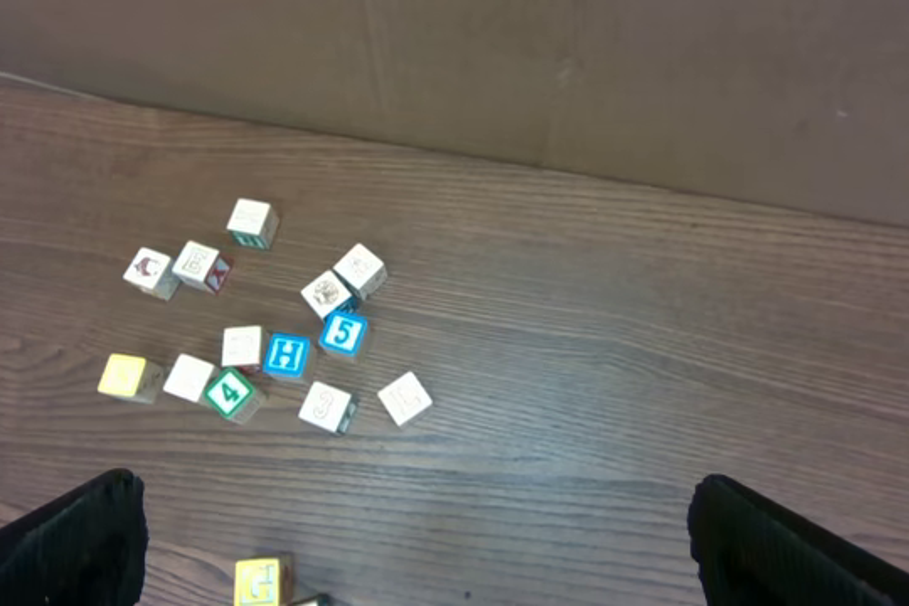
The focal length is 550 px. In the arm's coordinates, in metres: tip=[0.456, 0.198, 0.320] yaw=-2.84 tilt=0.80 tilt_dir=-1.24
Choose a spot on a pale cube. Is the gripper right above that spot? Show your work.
Pale cube: pixel (327, 409)
Where the gripper would land: (445, 510)
Offset right in the picture: about -0.086 m
Offset up in the picture: about 0.068 m
Picture right, in the arm's axes = (cos(yaw), sin(yaw)) = (cos(-2.84), sin(-2.84)) = (-0.955, -0.297)
Picture up, in the arm's axes = (-sin(yaw), cos(yaw)) = (0.297, -0.955)
Move = offset right * picture right + offset up * picture up = -0.086 * (-0.955, -0.297) + 0.068 * (0.297, -0.955) = (0.102, -0.039) m
New position = tip + move = (0.456, 0.198) + (0.102, -0.039) = (0.558, 0.159) m
Length of the move = sqrt(0.102^2 + (-0.039)^2) = 0.109 m
Lined up (within 0.02 m)? 0.109 >= 0.02, so no
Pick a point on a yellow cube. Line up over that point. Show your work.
Yellow cube: pixel (263, 573)
Where the gripper would land: (445, 510)
Offset right in the picture: about -0.121 m
Offset up in the picture: about -0.041 m
Picture right, in the arm's axes = (cos(yaw), sin(yaw)) = (cos(-2.84), sin(-2.84)) = (-0.955, -0.297)
Picture up, in the arm's axes = (-sin(yaw), cos(yaw)) = (0.297, -0.955)
Move = offset right * picture right + offset up * picture up = -0.121 * (-0.955, -0.297) + (-0.041) * (0.297, -0.955) = (0.103, 0.075) m
New position = tip + move = (0.456, 0.198) + (0.103, 0.075) = (0.559, 0.273) m
Length of the move = sqrt(0.103^2 + 0.075^2) = 0.127 m
Already lined up (within 0.02 m)? 0.127 >= 0.02, so no
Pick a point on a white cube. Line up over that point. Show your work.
White cube: pixel (148, 275)
Where the gripper would land: (445, 510)
Offset right in the picture: about -0.244 m
Offset up in the picture: about 0.179 m
Picture right, in the arm's axes = (cos(yaw), sin(yaw)) = (cos(-2.84), sin(-2.84)) = (-0.955, -0.297)
Picture up, in the arm's axes = (-sin(yaw), cos(yaw)) = (0.297, -0.955)
Move = offset right * picture right + offset up * picture up = -0.244 * (-0.955, -0.297) + 0.179 * (0.297, -0.955) = (0.286, -0.098) m
New position = tip + move = (0.456, 0.198) + (0.286, -0.098) = (0.742, 0.100) m
Length of the move = sqrt(0.286^2 + (-0.098)^2) = 0.302 m
Already lined up (within 0.02 m)? 0.302 >= 0.02, so no
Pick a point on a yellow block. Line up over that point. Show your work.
Yellow block: pixel (122, 377)
Where the gripper would land: (445, 510)
Offset right in the picture: about -0.248 m
Offset up in the picture: about 0.092 m
Picture right, in the arm's axes = (cos(yaw), sin(yaw)) = (cos(-2.84), sin(-2.84)) = (-0.955, -0.297)
Picture up, in the arm's axes = (-sin(yaw), cos(yaw)) = (0.297, -0.955)
Move = offset right * picture right + offset up * picture up = -0.248 * (-0.955, -0.297) + 0.092 * (0.297, -0.955) = (0.264, -0.014) m
New position = tip + move = (0.456, 0.198) + (0.264, -0.014) = (0.720, 0.184) m
Length of the move = sqrt(0.264^2 + (-0.014)^2) = 0.264 m
Already lined up (within 0.02 m)? 0.264 >= 0.02, so no
